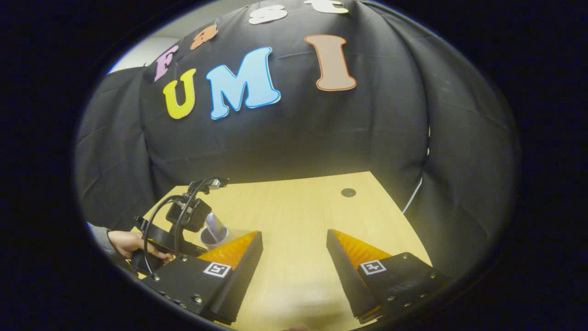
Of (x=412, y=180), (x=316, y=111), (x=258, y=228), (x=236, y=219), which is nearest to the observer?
(x=258, y=228)

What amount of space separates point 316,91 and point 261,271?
2.125 feet

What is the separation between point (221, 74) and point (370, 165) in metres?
0.837

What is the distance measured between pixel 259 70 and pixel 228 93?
179 millimetres

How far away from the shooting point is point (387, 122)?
489mm

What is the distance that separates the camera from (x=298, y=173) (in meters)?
0.668

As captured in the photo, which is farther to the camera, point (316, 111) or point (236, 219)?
point (316, 111)

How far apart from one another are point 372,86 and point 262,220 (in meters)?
0.684

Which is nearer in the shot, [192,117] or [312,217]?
[312,217]

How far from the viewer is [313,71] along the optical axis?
0.427 m

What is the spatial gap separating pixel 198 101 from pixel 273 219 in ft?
2.366

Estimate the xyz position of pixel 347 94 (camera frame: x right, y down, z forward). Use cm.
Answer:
(20.1, -32.9, 46.9)

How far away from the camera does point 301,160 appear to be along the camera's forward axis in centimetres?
63.3

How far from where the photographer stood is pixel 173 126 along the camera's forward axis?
61.7 centimetres

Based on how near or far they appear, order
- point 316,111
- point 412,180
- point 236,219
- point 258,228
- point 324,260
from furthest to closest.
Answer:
point 412,180 → point 316,111 → point 236,219 → point 258,228 → point 324,260

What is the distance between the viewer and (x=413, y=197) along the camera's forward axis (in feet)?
1.842

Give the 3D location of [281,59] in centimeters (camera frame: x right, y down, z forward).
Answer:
(-5.0, -47.6, 40.8)

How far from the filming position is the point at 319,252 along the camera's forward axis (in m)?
0.293

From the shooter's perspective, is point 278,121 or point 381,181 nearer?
point 278,121

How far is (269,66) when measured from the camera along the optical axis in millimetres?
427

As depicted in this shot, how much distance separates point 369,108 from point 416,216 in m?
0.612

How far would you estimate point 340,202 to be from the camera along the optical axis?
465mm

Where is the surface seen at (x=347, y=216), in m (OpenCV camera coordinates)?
(0.154, 0.156, 0.398)
